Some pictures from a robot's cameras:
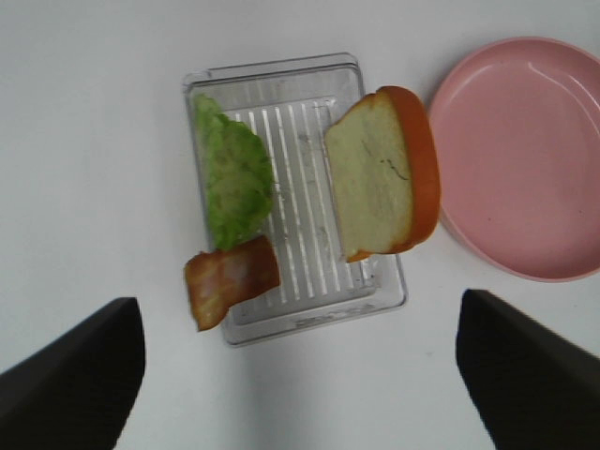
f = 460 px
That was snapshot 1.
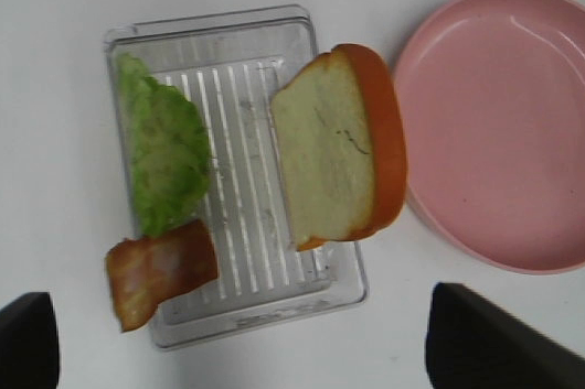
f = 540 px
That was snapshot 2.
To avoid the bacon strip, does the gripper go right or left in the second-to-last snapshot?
right
